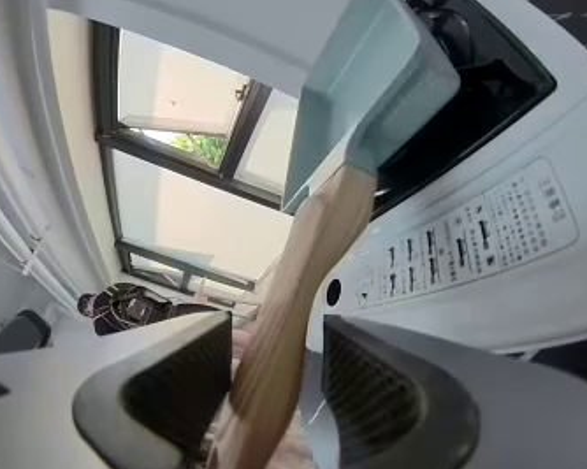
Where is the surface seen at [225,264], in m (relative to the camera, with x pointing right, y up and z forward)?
(-0.742, -0.340, 2.906)

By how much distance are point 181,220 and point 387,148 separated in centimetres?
233.9

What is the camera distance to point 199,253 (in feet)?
9.067

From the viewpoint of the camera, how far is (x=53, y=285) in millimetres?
1860

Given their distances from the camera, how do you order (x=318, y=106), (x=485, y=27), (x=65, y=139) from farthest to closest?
(x=65, y=139)
(x=318, y=106)
(x=485, y=27)

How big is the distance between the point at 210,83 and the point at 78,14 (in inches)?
30.51

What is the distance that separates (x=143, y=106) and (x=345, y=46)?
1.609 m

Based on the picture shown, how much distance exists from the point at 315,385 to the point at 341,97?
0.356 metres

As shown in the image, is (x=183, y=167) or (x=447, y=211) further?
(x=183, y=167)

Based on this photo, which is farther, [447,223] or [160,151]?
[160,151]

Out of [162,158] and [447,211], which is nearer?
[447,211]

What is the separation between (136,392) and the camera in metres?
0.058

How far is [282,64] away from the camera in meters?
0.747

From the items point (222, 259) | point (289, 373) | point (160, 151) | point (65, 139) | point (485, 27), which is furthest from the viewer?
point (222, 259)

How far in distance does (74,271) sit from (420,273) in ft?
10.274

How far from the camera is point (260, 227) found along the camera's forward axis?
2.197 metres

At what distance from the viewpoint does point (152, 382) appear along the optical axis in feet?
0.209

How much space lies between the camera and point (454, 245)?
0.121m

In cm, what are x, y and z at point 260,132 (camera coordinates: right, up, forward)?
(-17.9, 56.0, 138.5)

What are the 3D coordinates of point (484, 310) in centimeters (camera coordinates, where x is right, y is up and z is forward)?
(7.9, -3.4, 10.0)

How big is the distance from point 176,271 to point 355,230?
343.6 cm

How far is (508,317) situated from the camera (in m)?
0.089

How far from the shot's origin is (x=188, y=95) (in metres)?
1.335
